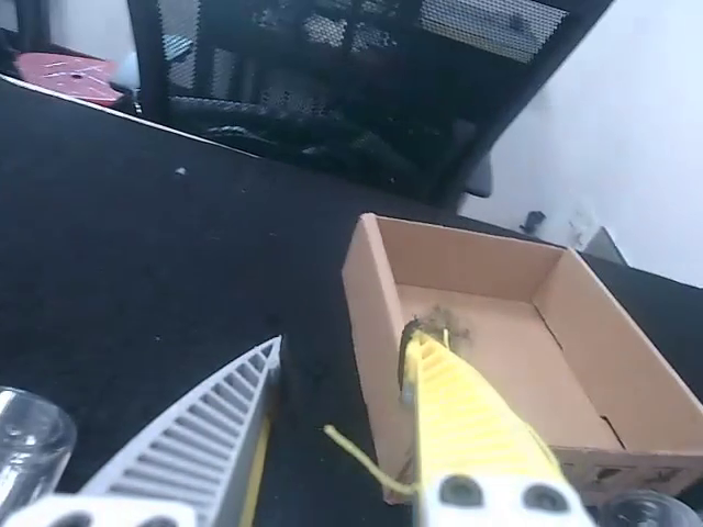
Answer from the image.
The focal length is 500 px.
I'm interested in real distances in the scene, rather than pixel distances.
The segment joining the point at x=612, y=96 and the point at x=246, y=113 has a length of 1218 mm.
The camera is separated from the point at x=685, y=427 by 247 mm.
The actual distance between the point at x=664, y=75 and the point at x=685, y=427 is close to 1280 mm.
